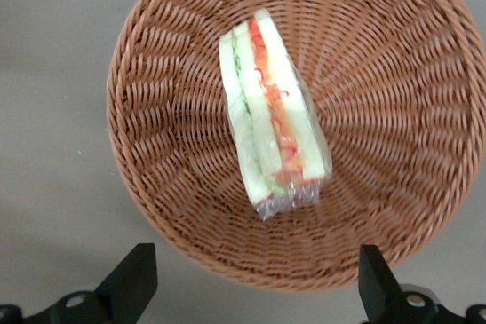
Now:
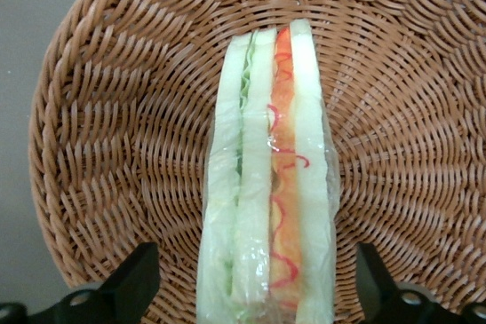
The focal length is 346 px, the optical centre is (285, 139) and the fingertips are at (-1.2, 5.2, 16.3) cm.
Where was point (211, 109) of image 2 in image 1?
[221, 91]
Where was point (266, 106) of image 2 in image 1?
[253, 70]
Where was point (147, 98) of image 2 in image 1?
[175, 99]
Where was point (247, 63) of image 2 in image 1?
[234, 49]
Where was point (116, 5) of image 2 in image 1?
[141, 39]
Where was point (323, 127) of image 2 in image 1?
[293, 70]
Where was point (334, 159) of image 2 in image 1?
[304, 87]
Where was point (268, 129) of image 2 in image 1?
[259, 82]
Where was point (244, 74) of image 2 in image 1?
[235, 56]
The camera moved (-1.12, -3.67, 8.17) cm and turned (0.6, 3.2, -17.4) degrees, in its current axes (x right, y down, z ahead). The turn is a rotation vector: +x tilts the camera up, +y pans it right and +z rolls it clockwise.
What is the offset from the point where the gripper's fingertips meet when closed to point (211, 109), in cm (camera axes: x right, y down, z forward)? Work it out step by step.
Match in image 1: (221, 91)
Lens distortion: small
Without the rotation = (221, 91) rotated by (-0.6, -3.2, 17.4) degrees = (218, 74)
Parallax in y = 74 - 109 = -35 px
Pixels from centre = 74 - 139 = -65 px
Depth = (focal length × move down - pixels from centre × move ahead) / parallax = (346 × (-3.67) - (-65) × 8.17) / (-35) = (-1269.82 - (-531.05)) / (-35) = -738.77 / (-35) = 21.1 cm
Right of the camera = (x - centre x) × depth / focal length = (211 - 285) × 21.1 / 346 = -4.5 cm
Down from the camera = (y - centre y) × depth / focal length = (109 - 139) × 21.1 / 346 = -1.8 cm
From the fingertips = (right, down, depth) - fingertips = (-4.5, -1.8, 21.1) - (-1.2, 5.2, 16.3) = (-3.3, -7.0, 4.8) cm
Between the fingers? no
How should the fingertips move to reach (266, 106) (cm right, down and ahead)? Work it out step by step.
Match in image 1: (253, 70)
Lens distortion: small
Without the rotation = (253, 70) rotated by (-0.6, -3.2, 17.4) degrees = (255, 64)
Parallax in y = 64 - 106 = -42 px
Pixels from centre = 64 - 139 = -75 px
Depth = (focal length × move down - pixels from centre × move ahead) / parallax = (346 × (-3.67) - (-75) × 8.17) / (-42) = (-1269.82 - (-612.75)) / (-42) = -657.07 / (-42) = 15.6 cm
Right of the camera = (x - centre x) × depth / focal length = (266 - 285) × 15.6 / 346 = -0.9 cm
Down from the camera = (y - centre y) × depth / focal length = (106 - 139) × 15.6 / 346 = -1.5 cm
From the fingertips = (right, down, depth) - fingertips = (-0.9, -1.5, 15.6) - (-1.2, 5.2, 16.3) = (0.3, -6.7, -0.7) cm
Between the fingers? no
